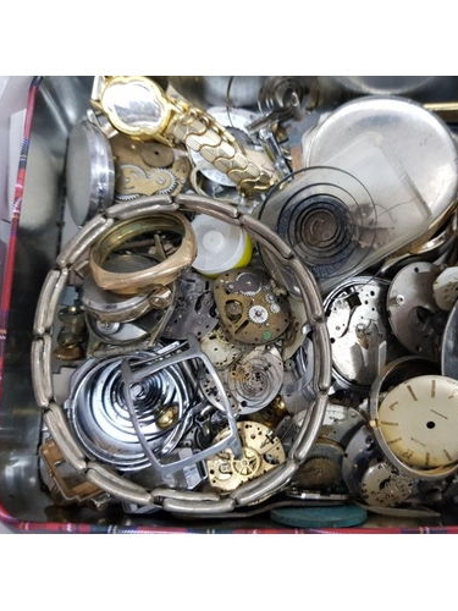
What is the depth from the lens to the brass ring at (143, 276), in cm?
13.3
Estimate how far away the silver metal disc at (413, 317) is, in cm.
15.4
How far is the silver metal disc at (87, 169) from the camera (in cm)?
15.1
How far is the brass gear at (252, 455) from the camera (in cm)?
14.0
